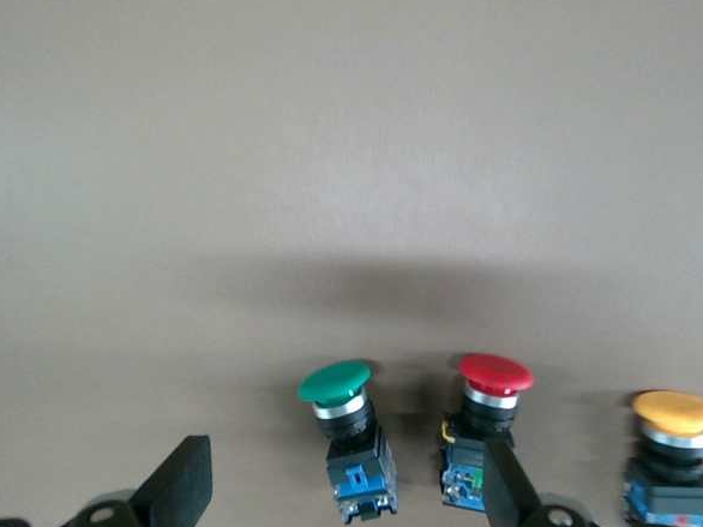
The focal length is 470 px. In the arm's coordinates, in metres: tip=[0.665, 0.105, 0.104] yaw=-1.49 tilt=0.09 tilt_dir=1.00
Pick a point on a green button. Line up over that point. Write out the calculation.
Green button: at (329, 387)
Spot straight below the gripper: (374, 373)
Error right in the picture ~ -0.020 m
Error up in the picture ~ 0.002 m
Picture right, in the arm's axes = (cos(yaw), sin(yaw)) = (cos(-1.49), sin(-1.49)) = (0.081, -0.997)
Picture up, in the arm's axes = (-sin(yaw), cos(yaw)) = (0.997, 0.081)
Move = error right * picture right + error up * picture up = -0.020 * (0.081, -0.997) + 0.002 * (0.997, 0.081) = (0.000, 0.020) m
Goal = tip + move = (0.665, 0.105) + (0.000, 0.020) = (0.665, 0.125) m
Length of the move = sqrt(0.000**2 + 0.020**2) = 0.02000 m
Already lined up (within 0.02 m)? 0.02000 >= 0.02, so no
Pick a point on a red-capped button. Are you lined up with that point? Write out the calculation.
Red-capped button: at (500, 376)
Spot straight below the gripper: (374, 373)
Error right in the picture ~ 0.068 m
Error up in the picture ~ 0.006 m
Picture right, in the arm's axes = (cos(yaw), sin(yaw)) = (cos(-1.49), sin(-1.49)) = (0.081, -0.997)
Picture up, in the arm's axes = (-sin(yaw), cos(yaw)) = (0.997, 0.081)
Move = error right * picture right + error up * picture up = 0.068 * (0.081, -0.997) + 0.006 * (0.997, 0.081) = (0.011, -0.067) m
Goal = tip + move = (0.665, 0.105) + (0.011, -0.067) = (0.676, 0.038) m
Length of the move = sqrt(0.011**2 + (-0.067)**2) = 0.068 m
Lined up (within 0.02 m)? 0.068 >= 0.02, so no
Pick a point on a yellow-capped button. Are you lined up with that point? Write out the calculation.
Yellow-capped button: at (679, 414)
Spot straight below the gripper: (374, 373)
Error right in the picture ~ 0.157 m
Error up in the picture ~ -0.015 m
Picture right, in the arm's axes = (cos(yaw), sin(yaw)) = (cos(-1.49), sin(-1.49)) = (0.081, -0.997)
Picture up, in the arm's axes = (-sin(yaw), cos(yaw)) = (0.997, 0.081)
Move = error right * picture right + error up * picture up = 0.157 * (0.081, -0.997) + (-0.015) * (0.997, 0.081) = (-0.002, -0.158) m
Goal = tip + move = (0.665, 0.105) + (-0.002, -0.158) = (0.663, -0.053) m
Length of the move = sqrt((-0.002)**2 + (-0.158)**2) = 0.158 m
Lined up (within 0.02 m)? 0.158 >= 0.02, so no
